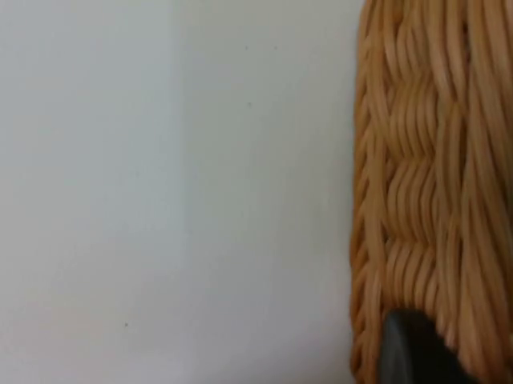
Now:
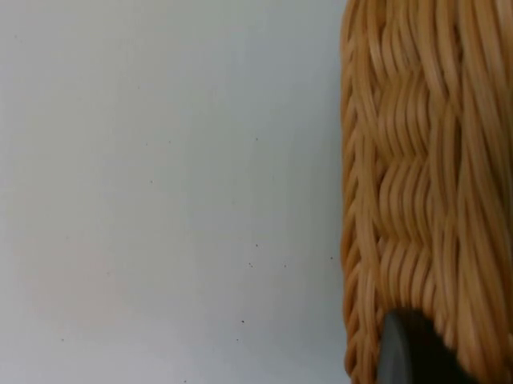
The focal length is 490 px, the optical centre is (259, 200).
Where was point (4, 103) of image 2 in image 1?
out of view
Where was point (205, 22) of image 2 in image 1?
out of view
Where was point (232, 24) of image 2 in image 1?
out of view
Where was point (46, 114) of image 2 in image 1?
out of view
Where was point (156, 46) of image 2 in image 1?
out of view
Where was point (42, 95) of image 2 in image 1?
out of view
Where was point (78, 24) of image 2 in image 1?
out of view
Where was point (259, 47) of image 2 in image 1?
out of view
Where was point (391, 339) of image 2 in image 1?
on the gripper
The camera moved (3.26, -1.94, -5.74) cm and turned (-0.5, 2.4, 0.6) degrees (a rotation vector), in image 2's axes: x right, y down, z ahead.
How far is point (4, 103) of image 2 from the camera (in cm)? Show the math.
Match in image 1: out of view, so can't triangulate
Depth ≈ 16.4 cm
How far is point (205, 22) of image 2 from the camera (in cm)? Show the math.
Match in image 1: out of view, so can't triangulate
Depth ≈ 19.4 cm
